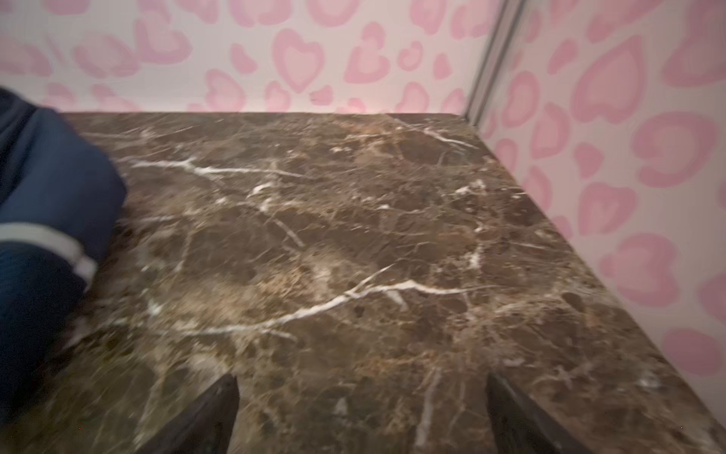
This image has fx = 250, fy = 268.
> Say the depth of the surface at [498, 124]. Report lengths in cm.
About 42.1 cm from the camera.
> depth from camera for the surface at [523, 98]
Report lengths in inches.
Around 14.5 in.
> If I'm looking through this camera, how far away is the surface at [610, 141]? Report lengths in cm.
Looks like 26.4 cm.
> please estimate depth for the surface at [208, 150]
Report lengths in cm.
The depth is 30.3 cm.
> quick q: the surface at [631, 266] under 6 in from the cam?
No
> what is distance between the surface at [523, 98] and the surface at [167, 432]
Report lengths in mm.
roughly 472 mm
